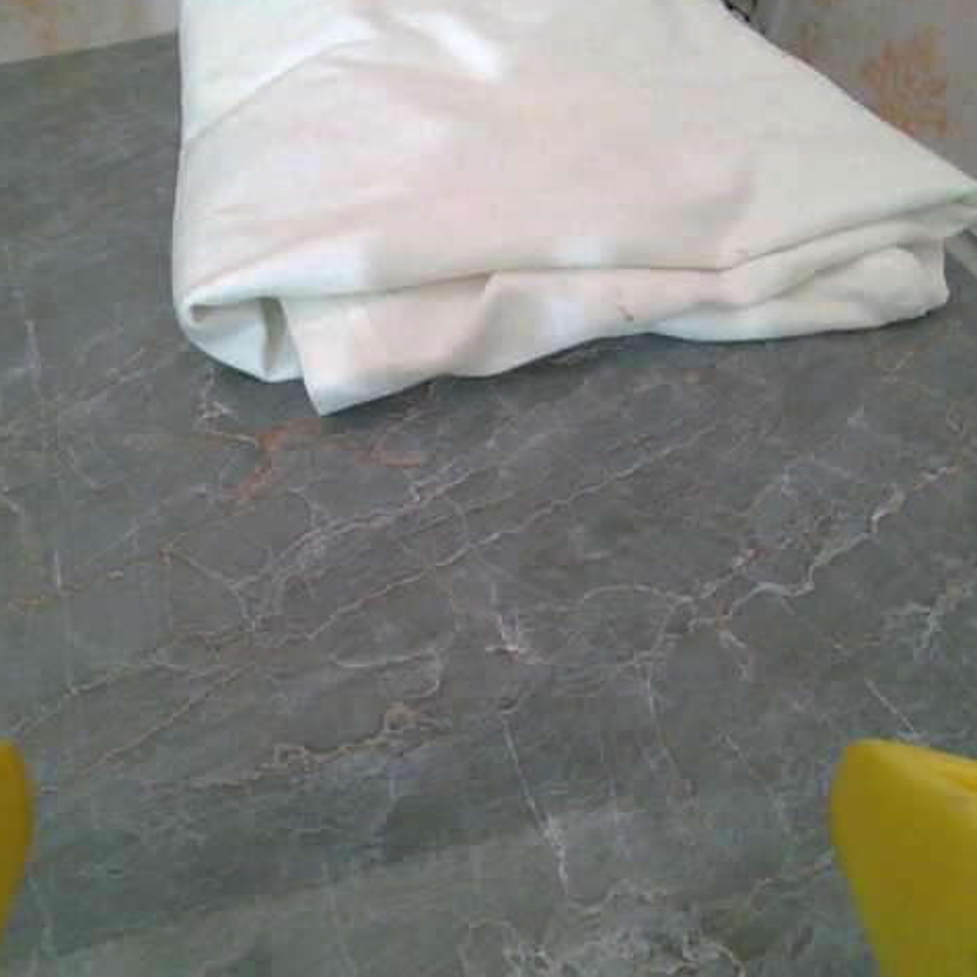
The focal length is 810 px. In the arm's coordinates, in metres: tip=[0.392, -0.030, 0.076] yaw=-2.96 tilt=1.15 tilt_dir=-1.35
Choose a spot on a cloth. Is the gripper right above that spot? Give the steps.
Cloth: pixel (435, 184)
Where the gripper would land: (458, 897)
Error right in the picture ~ 0.000 m
Error up in the picture ~ 0.172 m
Picture right, in the arm's axes = (cos(yaw), sin(yaw)) = (cos(-2.96), sin(-2.96)) = (-0.984, -0.181)
Picture up, in the arm's axes = (-sin(yaw), cos(yaw)) = (0.181, -0.984)
Move = error right * picture right + error up * picture up = 0.000 * (-0.984, -0.181) + 0.172 * (0.181, -0.984) = (0.031, -0.169) m
Goal = tip + move = (0.392, -0.030) + (0.031, -0.169) = (0.423, -0.199) m
Distance to move = sqrt(0.031**2 + (-0.169)**2) = 0.172 m
Lined up (within 0.02 m)? 0.172 >= 0.02, so no
